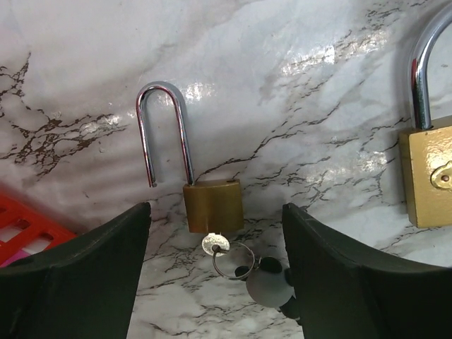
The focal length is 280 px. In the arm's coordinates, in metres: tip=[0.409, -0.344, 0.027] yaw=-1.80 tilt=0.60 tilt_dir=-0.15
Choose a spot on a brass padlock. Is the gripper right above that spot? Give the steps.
Brass padlock: pixel (426, 145)
Where the gripper would land: (216, 207)
Offset right in the image ≈ 0.097 m
Offset up in the image ≈ 0.036 m
Image right, in the arm's axes = (cos(yaw), sin(yaw)) = (cos(-1.80), sin(-1.80)) = (-0.227, -0.974)
Image up, in the arm's axes = (-sin(yaw), cos(yaw)) = (0.974, -0.227)
Move = offset right * image right + offset up * image up = 0.097 * (-0.227, -0.974) + 0.036 * (0.974, -0.227) = (0.013, -0.103) m
New position = tip + move = (0.409, -0.344) + (0.013, -0.103) = (0.422, -0.447) m
Distance to move = sqrt(0.013^2 + (-0.103)^2) = 0.104 m
Lined up (within 0.02 m)? 0.104 >= 0.02, so no
